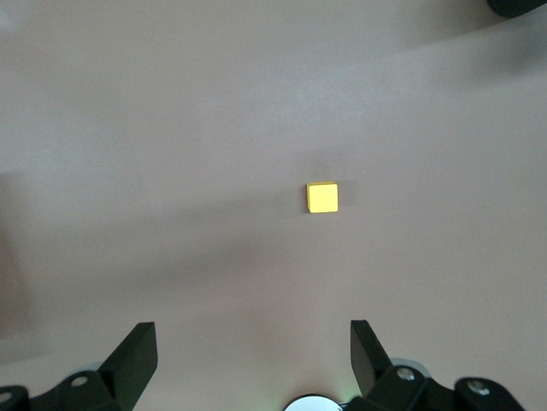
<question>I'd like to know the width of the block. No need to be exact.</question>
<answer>About 6 centimetres</answer>
